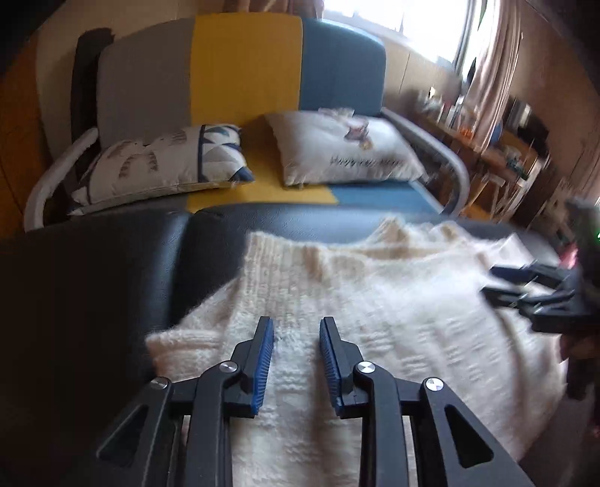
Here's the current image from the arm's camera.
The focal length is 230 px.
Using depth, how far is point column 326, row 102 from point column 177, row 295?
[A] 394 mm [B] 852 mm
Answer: B
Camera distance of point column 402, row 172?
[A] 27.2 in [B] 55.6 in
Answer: A
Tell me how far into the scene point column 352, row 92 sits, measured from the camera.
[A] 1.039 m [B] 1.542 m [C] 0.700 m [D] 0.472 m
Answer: C
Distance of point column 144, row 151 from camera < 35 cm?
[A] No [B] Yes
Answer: A
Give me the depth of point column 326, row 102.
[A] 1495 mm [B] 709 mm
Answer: B
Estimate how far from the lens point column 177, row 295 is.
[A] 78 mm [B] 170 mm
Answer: B
